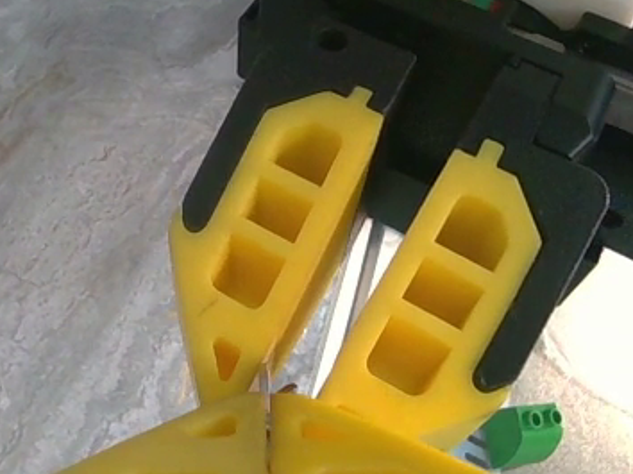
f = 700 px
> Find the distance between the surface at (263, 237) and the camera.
roughly 11.9 centimetres
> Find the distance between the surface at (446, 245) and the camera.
roughly 12.6 centimetres
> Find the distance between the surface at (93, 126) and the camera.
roughly 35.7 centimetres
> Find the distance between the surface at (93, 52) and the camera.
roughly 37.0 centimetres
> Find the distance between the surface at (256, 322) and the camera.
roughly 11.5 centimetres
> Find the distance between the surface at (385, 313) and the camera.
roughly 11.5 centimetres
